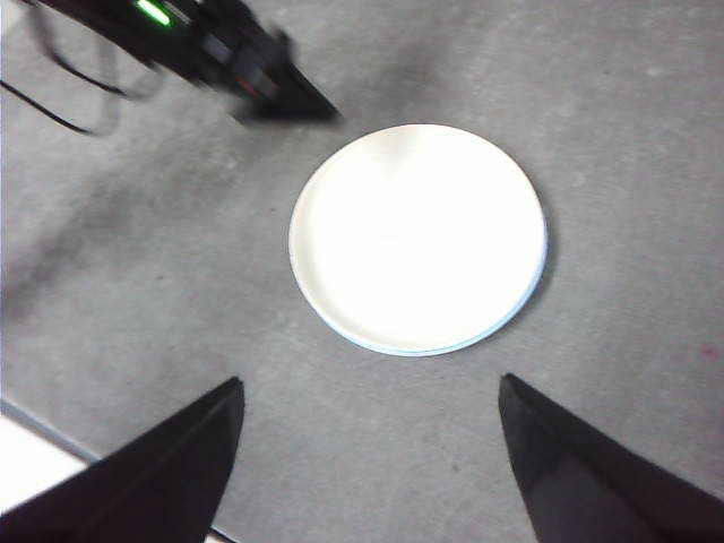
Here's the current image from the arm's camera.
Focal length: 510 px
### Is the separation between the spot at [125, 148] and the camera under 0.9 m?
Yes

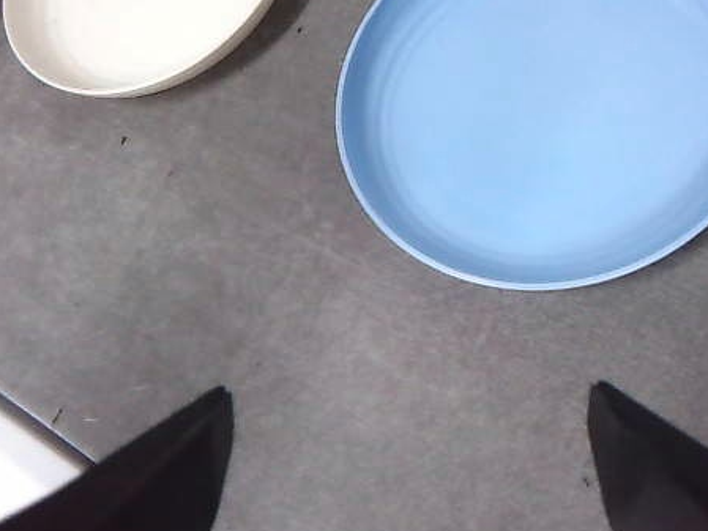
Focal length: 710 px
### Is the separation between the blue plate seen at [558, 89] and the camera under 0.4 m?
Yes

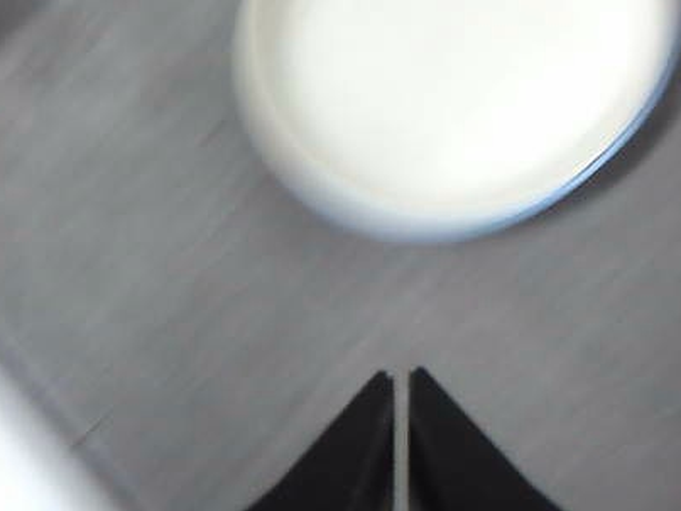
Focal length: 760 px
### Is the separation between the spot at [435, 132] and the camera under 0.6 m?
Yes

